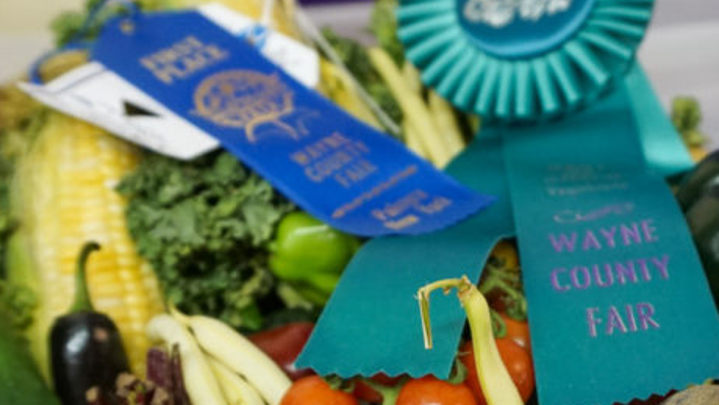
<question>Find out if the blue ribbon medallion at pixel (544, 158) is farther than 88 centimetres from the camera
Write 1 for yes and 0 for no.</question>
<answer>0</answer>
<question>Give me the range from the camera to the blue ribbon at pixel (283, 125).</question>
<answer>42.9 centimetres</answer>
<question>Measure the straight-line distance from the blue ribbon at pixel (283, 125) to the blue ribbon medallion at pixel (544, 158).</question>
<answer>9.9 centimetres</answer>
<question>Depth to the white entry tag at pixel (147, 111), please.</question>
<answer>43.5 centimetres</answer>
<question>How far away does the surface at (168, 286) sit from the point where this was shot?</question>
<answer>42.2 centimetres</answer>
